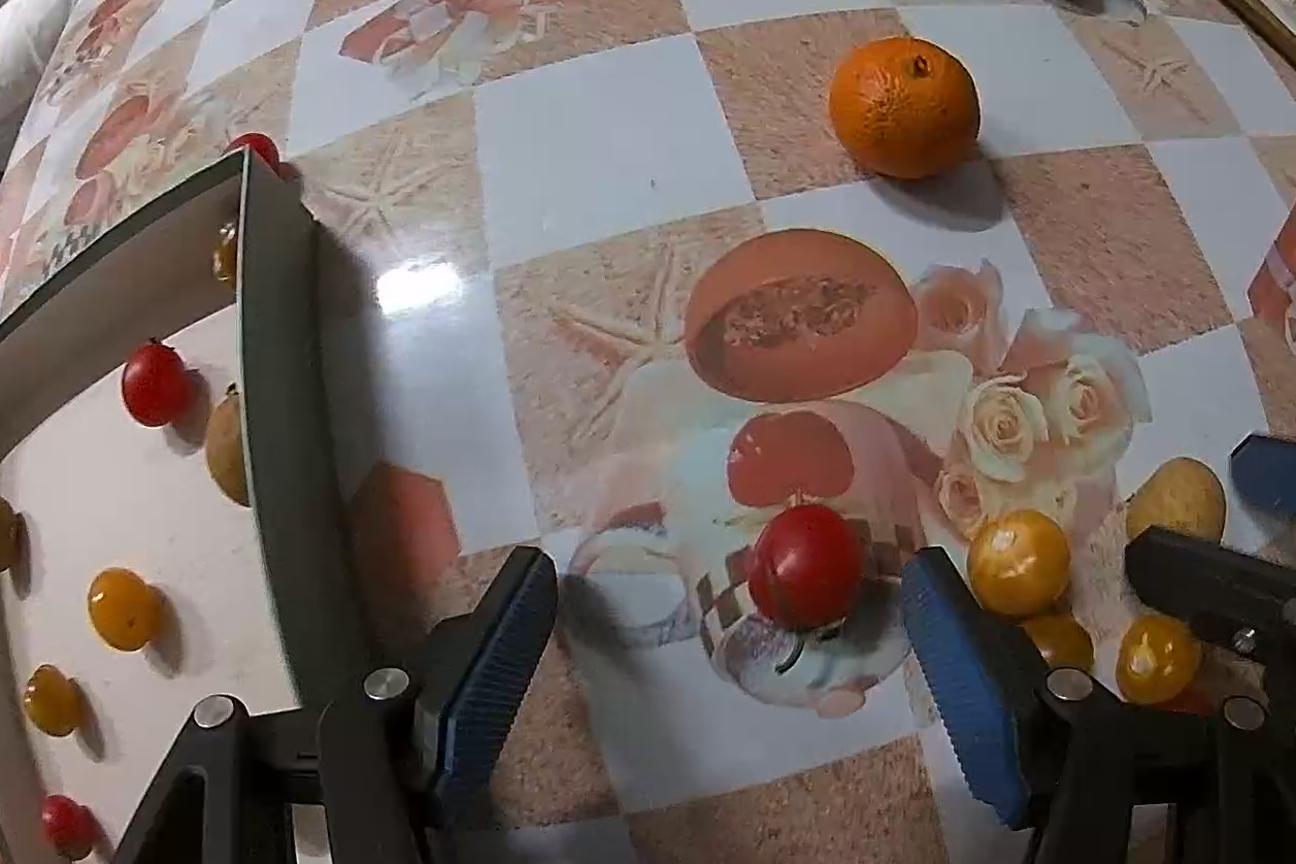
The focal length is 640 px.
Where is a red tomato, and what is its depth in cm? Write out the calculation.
Pixel: (805, 564)
Edge pixels: (775, 624), (841, 514)
Span in pixels = sqrt((841 - 775)**2 + (624 - 514)**2) = 128 px
Physical span ~ 2.4 cm
Depth = focal length * physical span / span in pixels = 640 * 2.4 / 128 = 12.0 cm
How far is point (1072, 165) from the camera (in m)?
0.156
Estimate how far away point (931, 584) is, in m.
0.103
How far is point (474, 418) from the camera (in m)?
0.134
